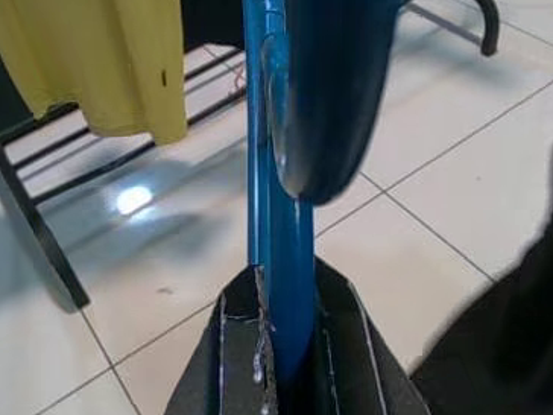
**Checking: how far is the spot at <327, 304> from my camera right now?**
Approx. 83 millimetres

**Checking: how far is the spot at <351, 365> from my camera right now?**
Approx. 76 millimetres

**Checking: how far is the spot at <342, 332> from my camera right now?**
Approx. 79 millimetres

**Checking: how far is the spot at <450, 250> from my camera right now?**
Approx. 938 millimetres

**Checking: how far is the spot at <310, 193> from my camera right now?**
Approx. 62 millimetres

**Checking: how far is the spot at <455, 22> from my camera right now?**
Approx. 1268 millimetres

